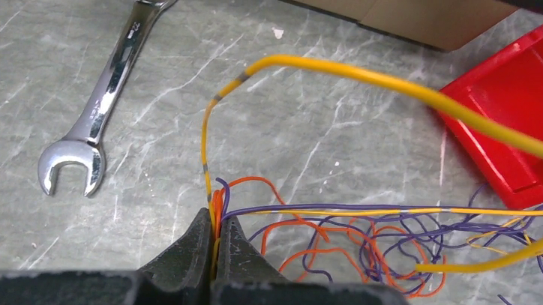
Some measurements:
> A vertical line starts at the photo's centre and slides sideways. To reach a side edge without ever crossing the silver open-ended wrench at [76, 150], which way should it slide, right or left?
right
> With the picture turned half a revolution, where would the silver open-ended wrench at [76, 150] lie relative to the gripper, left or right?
right
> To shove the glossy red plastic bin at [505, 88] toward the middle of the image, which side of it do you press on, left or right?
right
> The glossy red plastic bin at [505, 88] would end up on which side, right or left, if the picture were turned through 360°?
right
